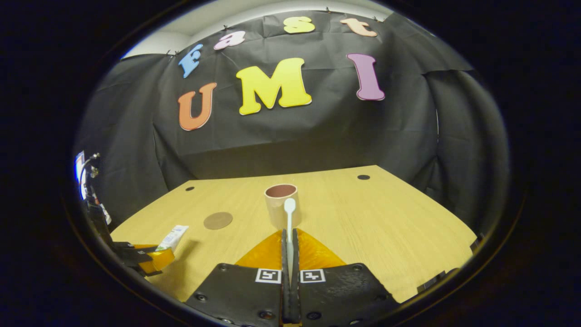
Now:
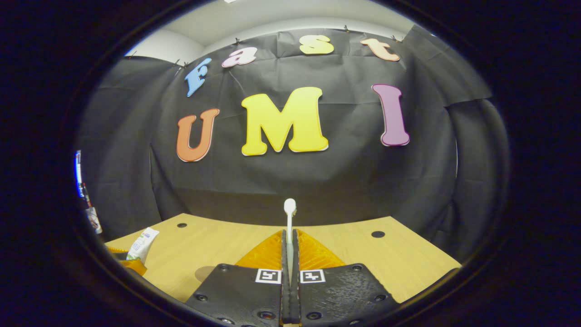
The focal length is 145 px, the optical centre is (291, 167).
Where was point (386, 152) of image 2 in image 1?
[363, 105]
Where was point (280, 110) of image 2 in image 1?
[270, 76]
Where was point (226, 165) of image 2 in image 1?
[226, 125]
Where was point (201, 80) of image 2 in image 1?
[196, 62]
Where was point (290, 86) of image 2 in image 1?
[277, 58]
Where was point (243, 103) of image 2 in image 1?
[237, 75]
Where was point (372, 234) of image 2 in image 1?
[358, 177]
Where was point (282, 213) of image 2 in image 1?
[277, 160]
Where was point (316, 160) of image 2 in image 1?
[302, 112]
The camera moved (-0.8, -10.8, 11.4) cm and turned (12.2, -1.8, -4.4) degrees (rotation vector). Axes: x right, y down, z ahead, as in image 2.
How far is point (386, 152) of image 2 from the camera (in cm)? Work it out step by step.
Same point in image 1: (363, 105)
Lens distortion: too large to triangulate
Depth by eye ≈ 49.0 cm
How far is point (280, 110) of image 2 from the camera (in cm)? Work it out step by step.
Same point in image 1: (270, 76)
Lens distortion: too large to triangulate
Depth by eye ≈ 56.2 cm
